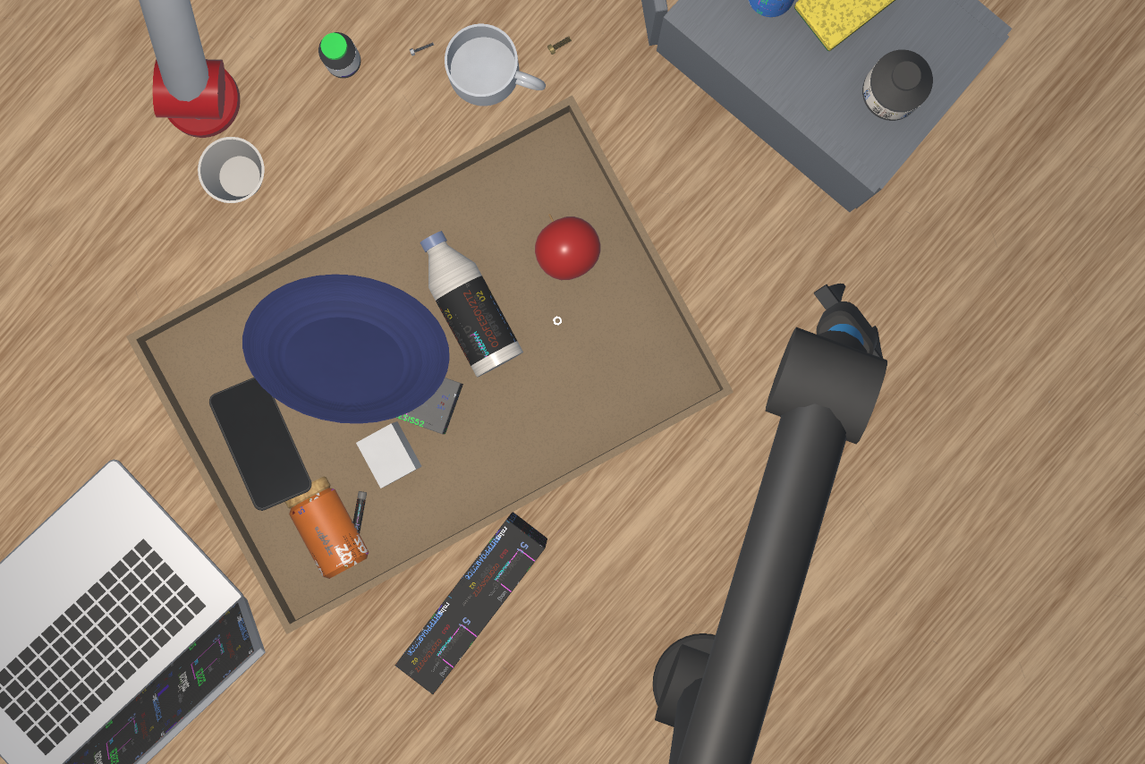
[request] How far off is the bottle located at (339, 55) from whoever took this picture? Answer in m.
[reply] 3.28 m
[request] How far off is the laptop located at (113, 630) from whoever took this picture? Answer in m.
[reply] 3.40 m
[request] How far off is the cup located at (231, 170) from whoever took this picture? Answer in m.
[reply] 3.41 m
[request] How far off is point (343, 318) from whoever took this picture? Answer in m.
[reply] 3.35 m
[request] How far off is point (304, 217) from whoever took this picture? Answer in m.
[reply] 3.42 m
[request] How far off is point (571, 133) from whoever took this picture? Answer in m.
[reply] 3.41 m
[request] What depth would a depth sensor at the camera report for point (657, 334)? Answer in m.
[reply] 3.41 m
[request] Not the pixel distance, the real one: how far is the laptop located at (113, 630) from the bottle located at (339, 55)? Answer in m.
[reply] 0.74 m
